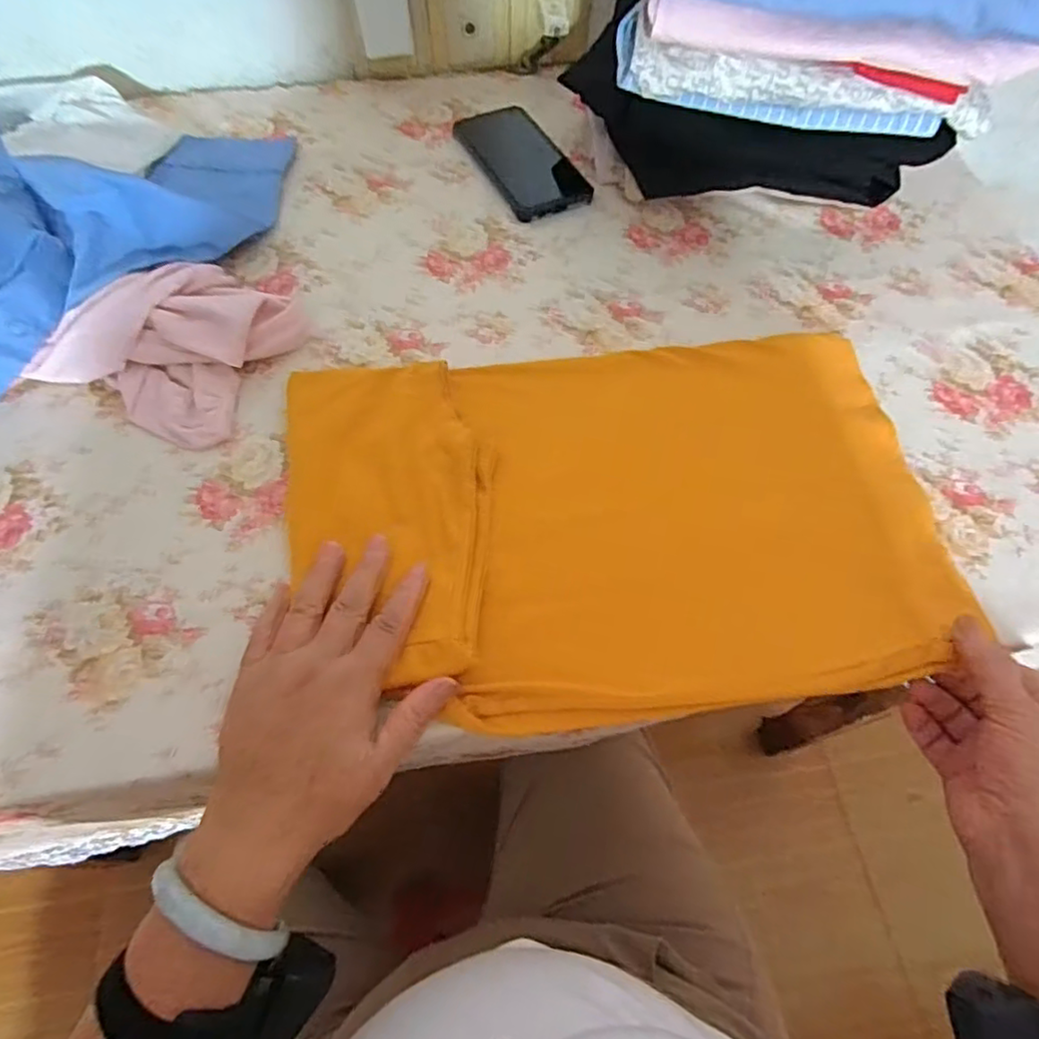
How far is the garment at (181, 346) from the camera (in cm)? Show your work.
Edges: (37, 352), (230, 436)
Real size ≈ 16.1 cm
Size in the image = sqrt((230 - 37)^2 + (436 - 352)^2) = 210 px
Focal length ≈ 620 px
Depth = focal length * real size / size in the image = 620 * 16.1 / 210 = 47.5 cm
